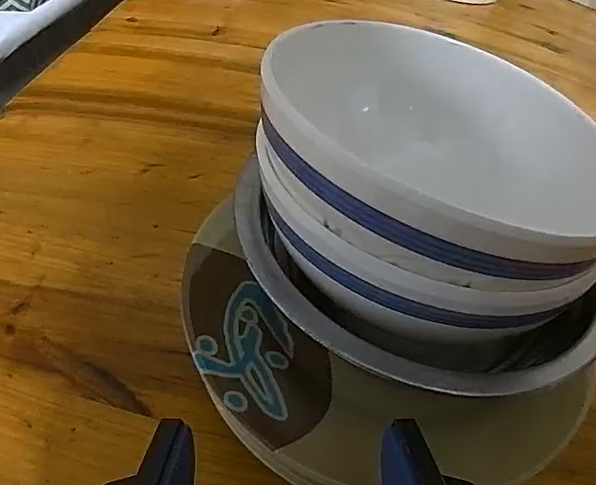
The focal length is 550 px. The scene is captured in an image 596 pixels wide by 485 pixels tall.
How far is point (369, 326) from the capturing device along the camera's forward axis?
0.442ft

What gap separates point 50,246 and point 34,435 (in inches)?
3.56

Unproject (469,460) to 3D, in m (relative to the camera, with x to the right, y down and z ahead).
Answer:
(0.050, 0.062, 0.143)

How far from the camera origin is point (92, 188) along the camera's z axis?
255 millimetres

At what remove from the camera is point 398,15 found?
447 mm

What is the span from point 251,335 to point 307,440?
0.038 meters

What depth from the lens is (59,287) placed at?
21.2cm

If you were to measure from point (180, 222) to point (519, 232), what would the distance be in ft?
0.561

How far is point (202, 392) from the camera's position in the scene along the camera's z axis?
0.611 ft

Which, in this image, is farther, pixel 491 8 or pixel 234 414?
pixel 491 8

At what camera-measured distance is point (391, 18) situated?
0.440m

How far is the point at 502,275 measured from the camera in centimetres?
11.2

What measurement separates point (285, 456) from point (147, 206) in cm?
14.9

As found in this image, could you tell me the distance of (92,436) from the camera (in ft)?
0.554

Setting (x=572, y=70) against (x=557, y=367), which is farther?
(x=572, y=70)

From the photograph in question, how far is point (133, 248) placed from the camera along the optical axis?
0.230 meters

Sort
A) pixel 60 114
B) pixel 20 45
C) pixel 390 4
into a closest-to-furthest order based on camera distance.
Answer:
pixel 60 114
pixel 20 45
pixel 390 4

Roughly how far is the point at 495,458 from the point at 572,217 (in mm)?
72

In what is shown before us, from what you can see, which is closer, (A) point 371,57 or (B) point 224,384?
(B) point 224,384

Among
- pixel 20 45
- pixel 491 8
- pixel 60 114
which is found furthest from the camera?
pixel 491 8

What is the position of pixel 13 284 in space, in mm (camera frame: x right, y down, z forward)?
(-121, 16, 210)

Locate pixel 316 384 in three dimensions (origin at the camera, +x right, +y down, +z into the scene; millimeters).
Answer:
(6, 42, 159)

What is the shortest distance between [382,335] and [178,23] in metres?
0.341
